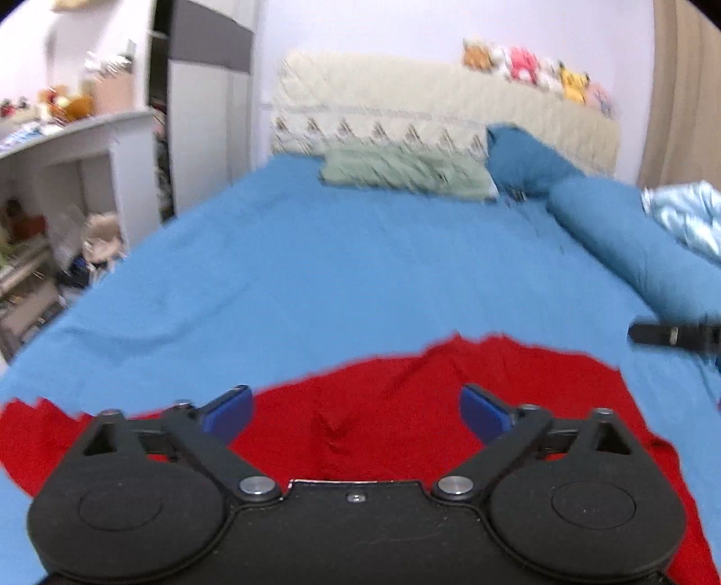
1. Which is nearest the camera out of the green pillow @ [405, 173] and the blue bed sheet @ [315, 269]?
blue bed sheet
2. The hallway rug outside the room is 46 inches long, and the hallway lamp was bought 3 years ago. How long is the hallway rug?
46 inches
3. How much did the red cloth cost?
The photo doesn't show a price, so I can't tell what the red cloth cost.
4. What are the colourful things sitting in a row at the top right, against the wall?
Stuffed toys
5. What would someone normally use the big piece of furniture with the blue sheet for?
Sleeping or resting
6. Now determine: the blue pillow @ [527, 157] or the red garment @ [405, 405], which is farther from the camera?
blue pillow
